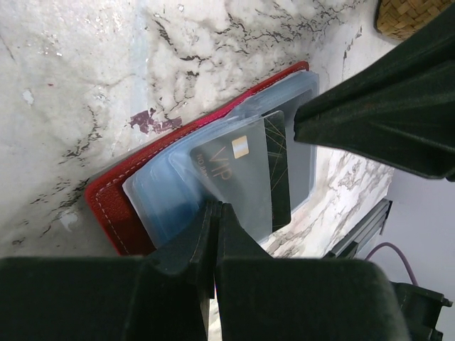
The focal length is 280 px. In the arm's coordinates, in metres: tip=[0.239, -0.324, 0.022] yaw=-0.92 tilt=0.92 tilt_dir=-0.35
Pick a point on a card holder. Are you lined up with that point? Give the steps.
Card holder: pixel (114, 212)
Spot straight below the gripper: (203, 202)
Gap right in the image ≈ -0.051 m
Gap up in the image ≈ 0.020 m (as if seen from straight overhead; perspective puts the point's pixel below the landing spot)
Image right, in the arm's axes = (cos(yaw), sin(yaw)) = (cos(-0.92), sin(-0.92)) = (0.606, -0.796)
Image up, in the arm's axes = (-sin(yaw), cos(yaw)) = (0.796, 0.606)
Move = gap right × image right + gap up × image up = -0.051 × (0.606, -0.796) + 0.020 × (0.796, 0.606) = (-0.015, 0.053) m
Target = tip + move = (0.239, -0.324) + (-0.015, 0.053) = (0.224, -0.271) m
Distance to move = √((-0.015)² + 0.053²) = 0.055 m
Lined up (within 0.02 m)? 0.055 ≥ 0.02, so no
